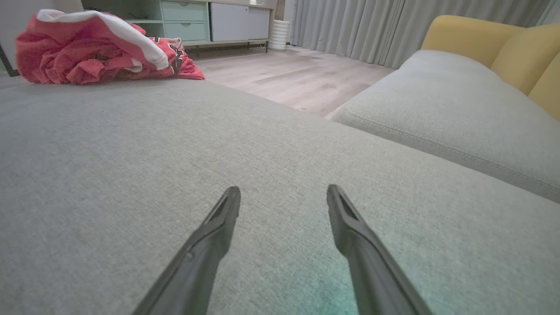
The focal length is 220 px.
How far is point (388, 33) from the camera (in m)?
2.91
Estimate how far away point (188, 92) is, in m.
0.33
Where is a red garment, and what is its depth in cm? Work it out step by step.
Position in the image: (80, 47)
Endpoints: (109, 80), (111, 15)
Size in pixels = √((111 - 109)² + (80 - 15)²) = 65 px
Actual size ≈ 9.2 cm
Distance from the camera = focal length · actual size / size in pixels = 220 · 9.2 / 65 = 31.1 cm
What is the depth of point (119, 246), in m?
0.12
